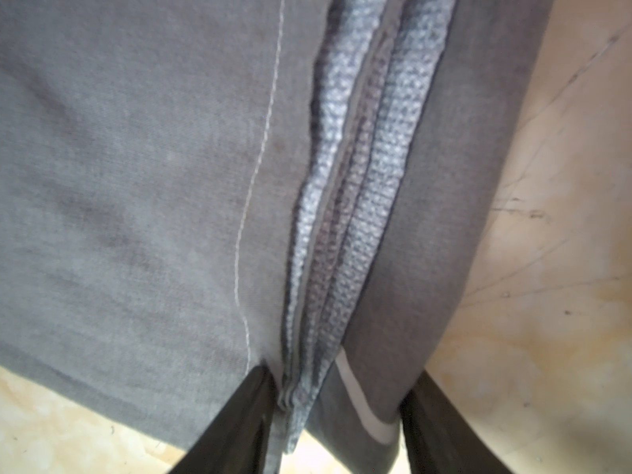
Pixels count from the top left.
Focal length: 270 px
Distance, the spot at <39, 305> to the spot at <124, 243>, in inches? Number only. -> 1.9
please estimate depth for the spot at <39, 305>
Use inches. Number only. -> 4.2
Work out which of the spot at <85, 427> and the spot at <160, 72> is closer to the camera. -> spot at <160, 72>
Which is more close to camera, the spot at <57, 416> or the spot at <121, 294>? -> spot at <121, 294>
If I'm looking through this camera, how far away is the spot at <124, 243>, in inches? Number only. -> 3.7
